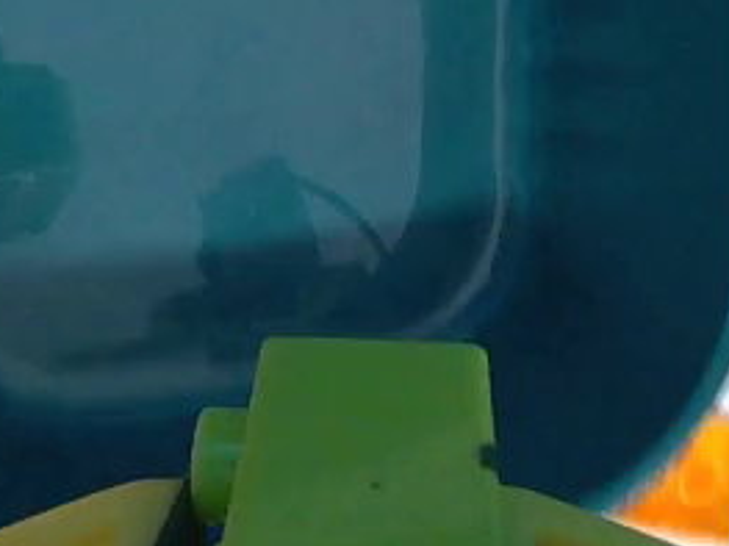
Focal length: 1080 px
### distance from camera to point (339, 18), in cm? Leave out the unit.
22.8

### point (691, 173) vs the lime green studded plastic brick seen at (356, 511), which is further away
point (691, 173)

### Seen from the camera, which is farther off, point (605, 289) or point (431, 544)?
point (605, 289)

